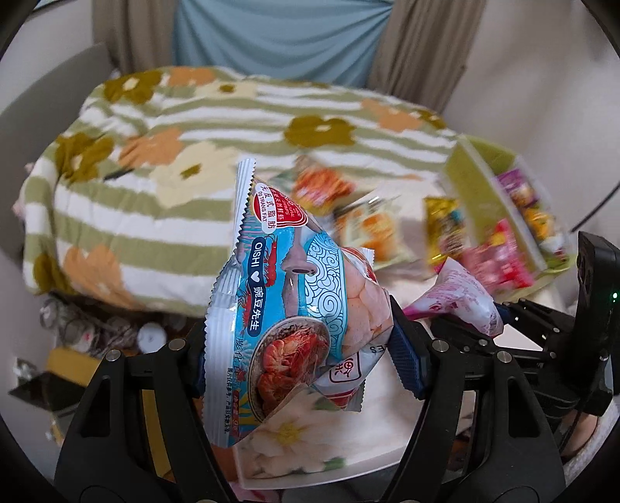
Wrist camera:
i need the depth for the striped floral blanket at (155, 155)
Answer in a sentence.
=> The z-distance from the camera to the striped floral blanket at (155, 155) is 26.0 inches.
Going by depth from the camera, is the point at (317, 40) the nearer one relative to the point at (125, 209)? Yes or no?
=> No.
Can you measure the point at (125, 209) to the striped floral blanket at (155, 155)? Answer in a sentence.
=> In the real scene, the point at (125, 209) and the striped floral blanket at (155, 155) are separated by 9.8 inches, point to point.
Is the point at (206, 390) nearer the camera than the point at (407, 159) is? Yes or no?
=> Yes.
